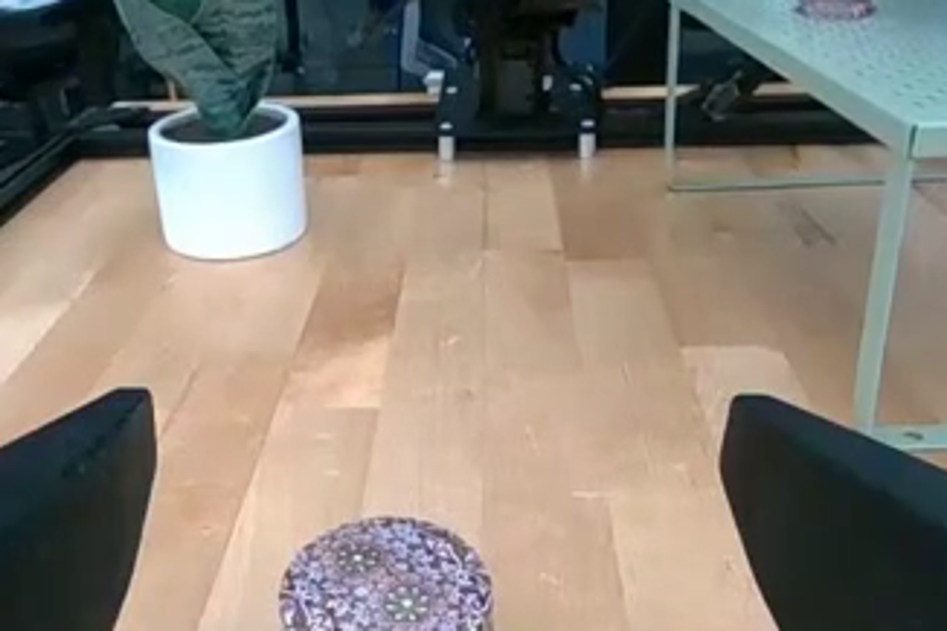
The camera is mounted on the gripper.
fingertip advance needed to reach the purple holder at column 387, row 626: 11.7 centimeters
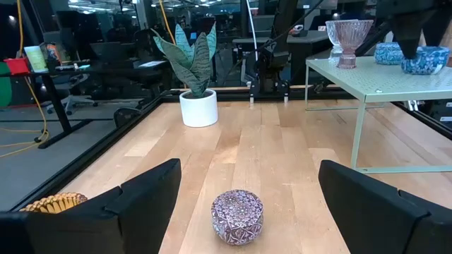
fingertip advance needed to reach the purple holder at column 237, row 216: 11.7 centimeters
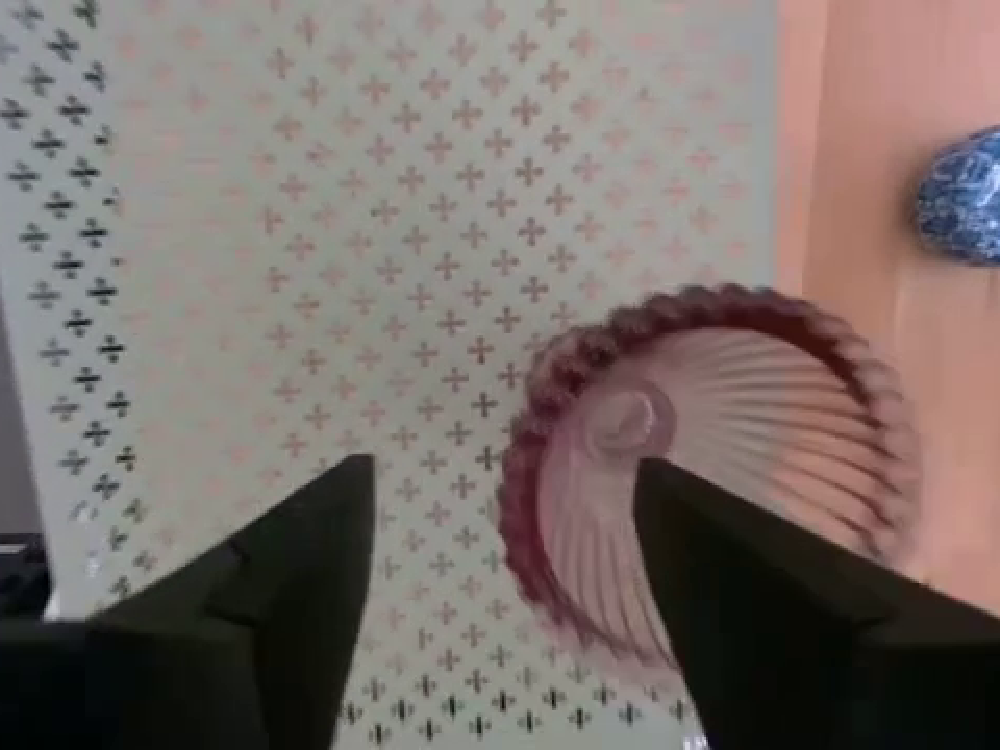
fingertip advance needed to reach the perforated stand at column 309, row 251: 9.0 centimeters
